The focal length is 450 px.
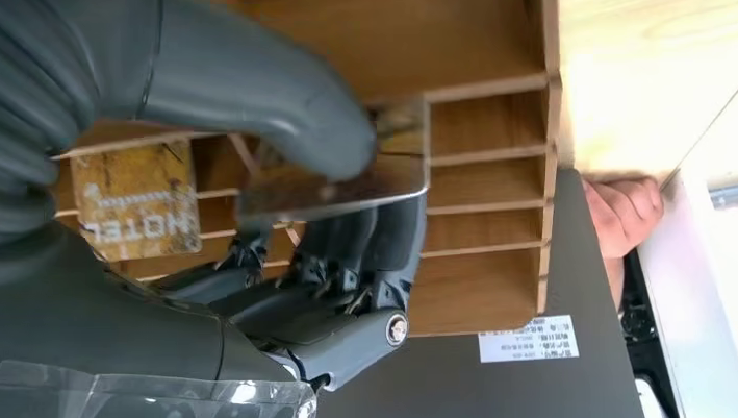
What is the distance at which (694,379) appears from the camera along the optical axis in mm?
495

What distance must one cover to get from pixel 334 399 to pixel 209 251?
0.185 metres

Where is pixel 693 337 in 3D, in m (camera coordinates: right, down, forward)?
(0.352, 0.139, 0.484)

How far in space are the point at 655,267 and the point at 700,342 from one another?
12.6 cm

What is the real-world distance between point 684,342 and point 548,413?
0.316 metres

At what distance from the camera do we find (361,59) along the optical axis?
0.534 feet

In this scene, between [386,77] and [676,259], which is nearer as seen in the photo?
[386,77]

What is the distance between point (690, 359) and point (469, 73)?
52.4 centimetres

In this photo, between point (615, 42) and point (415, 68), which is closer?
point (415, 68)

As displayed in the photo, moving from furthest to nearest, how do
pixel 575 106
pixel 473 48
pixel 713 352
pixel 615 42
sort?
1. pixel 713 352
2. pixel 575 106
3. pixel 615 42
4. pixel 473 48

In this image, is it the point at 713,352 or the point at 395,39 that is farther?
the point at 713,352

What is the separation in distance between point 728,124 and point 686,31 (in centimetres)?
16.6

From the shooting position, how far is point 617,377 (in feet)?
1.006

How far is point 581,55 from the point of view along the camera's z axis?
276 millimetres

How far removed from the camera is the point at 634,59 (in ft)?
0.923

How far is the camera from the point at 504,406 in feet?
1.036

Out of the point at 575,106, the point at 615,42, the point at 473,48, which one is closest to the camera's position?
the point at 473,48

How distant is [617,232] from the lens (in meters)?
0.473

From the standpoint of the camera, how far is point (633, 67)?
0.289 m

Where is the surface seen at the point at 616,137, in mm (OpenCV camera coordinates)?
(212, -61, 383)

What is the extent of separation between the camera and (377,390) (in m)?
0.345

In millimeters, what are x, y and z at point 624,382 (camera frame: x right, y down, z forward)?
(174, 118, 305)

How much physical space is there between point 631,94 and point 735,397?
308mm
